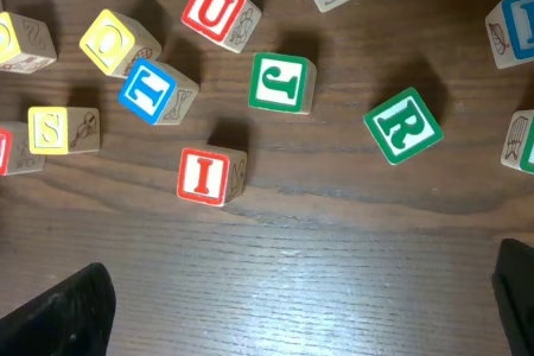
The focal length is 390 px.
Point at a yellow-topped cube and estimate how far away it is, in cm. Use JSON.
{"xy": [63, 127], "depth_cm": 24.0}
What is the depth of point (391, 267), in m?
0.228
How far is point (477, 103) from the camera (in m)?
0.213
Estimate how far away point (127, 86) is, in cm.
22.8
